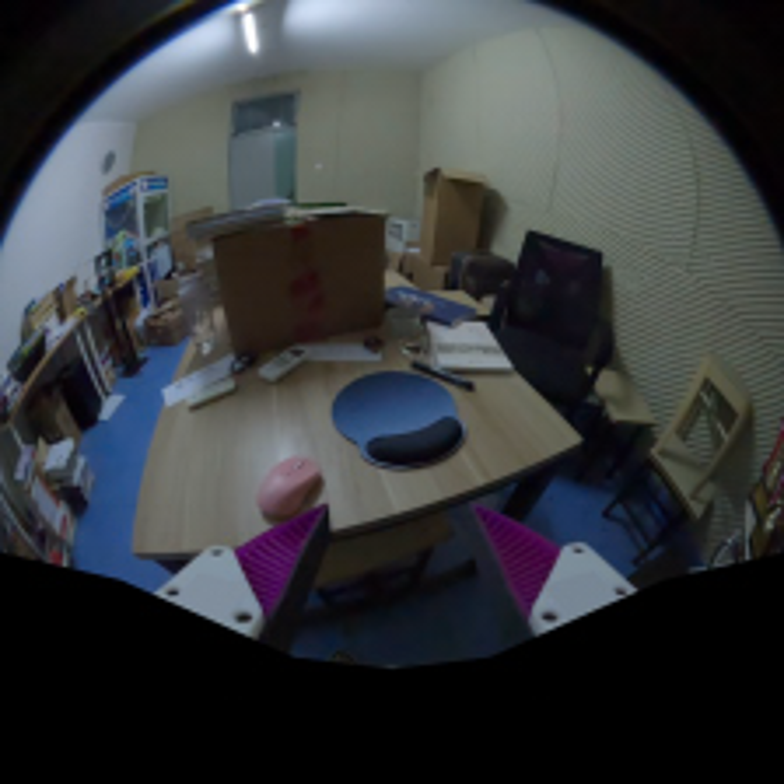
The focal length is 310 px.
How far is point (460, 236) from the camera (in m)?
2.179
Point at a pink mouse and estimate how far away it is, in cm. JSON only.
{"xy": [292, 491], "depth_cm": 37.9}
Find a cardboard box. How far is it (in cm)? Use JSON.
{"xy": [299, 274], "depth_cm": 65.0}
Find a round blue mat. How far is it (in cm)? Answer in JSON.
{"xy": [397, 421], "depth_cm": 52.9}
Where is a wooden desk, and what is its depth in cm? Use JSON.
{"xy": [211, 474], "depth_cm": 42.0}
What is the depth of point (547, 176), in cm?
140.4
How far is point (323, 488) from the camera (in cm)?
41.9
